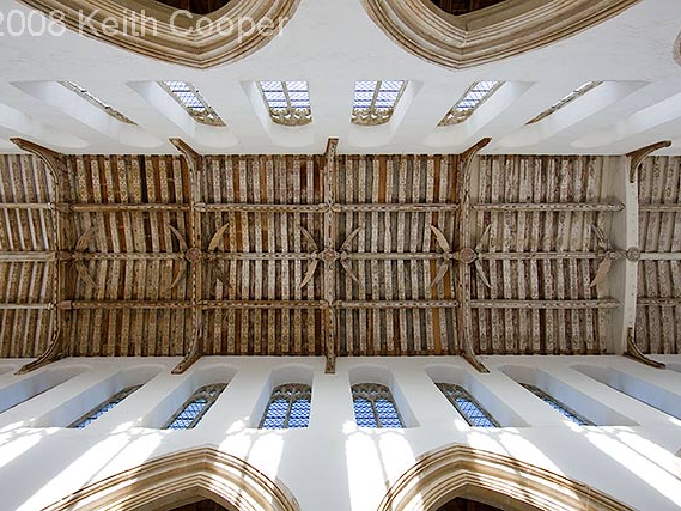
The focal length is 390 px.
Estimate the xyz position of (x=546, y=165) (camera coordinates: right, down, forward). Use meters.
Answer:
(4.75, -2.08, 9.15)

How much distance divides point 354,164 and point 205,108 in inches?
133

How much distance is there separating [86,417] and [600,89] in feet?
34.9

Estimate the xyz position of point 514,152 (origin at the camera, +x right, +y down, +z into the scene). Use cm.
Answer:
(369, -219, 840)

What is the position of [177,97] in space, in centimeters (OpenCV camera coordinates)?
(-312, -302, 734)

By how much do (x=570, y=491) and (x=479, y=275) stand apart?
527 cm

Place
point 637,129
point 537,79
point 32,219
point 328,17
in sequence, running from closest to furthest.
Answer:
1. point 328,17
2. point 537,79
3. point 637,129
4. point 32,219

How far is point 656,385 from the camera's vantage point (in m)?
7.38

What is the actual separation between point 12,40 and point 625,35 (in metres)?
6.98

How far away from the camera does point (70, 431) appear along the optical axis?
18.1ft

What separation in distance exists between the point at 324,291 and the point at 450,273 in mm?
3072

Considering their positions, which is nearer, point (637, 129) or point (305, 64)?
point (305, 64)

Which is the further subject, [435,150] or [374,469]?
[435,150]

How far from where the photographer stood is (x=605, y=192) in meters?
9.30

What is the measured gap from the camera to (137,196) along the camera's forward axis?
907 cm

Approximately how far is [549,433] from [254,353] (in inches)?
244

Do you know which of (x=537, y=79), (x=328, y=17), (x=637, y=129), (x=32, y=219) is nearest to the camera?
(x=328, y=17)

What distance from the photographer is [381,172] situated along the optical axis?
9009 millimetres

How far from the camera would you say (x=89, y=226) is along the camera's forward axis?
9220mm

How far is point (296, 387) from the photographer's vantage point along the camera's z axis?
839 centimetres

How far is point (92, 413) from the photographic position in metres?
7.29

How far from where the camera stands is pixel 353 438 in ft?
17.8

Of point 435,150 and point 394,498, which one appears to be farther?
point 435,150
